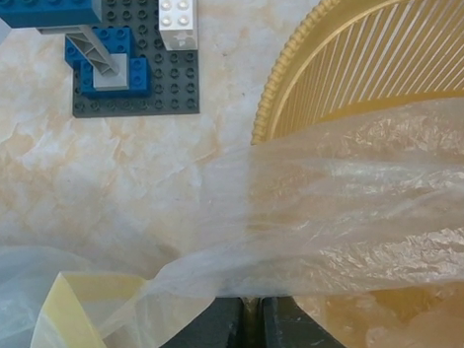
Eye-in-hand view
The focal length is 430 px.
(1) Looking at a transparency of this image from its reverse side, is the trash bag @ (423, 216) to the left or right?
(A) left
(B) right
Solution: (A) left
(2) Is a rightward sweep from the image centre the one that risks meeting the blue-and-white block tower @ (117, 48)?
(A) no
(B) yes
Solution: (A) no
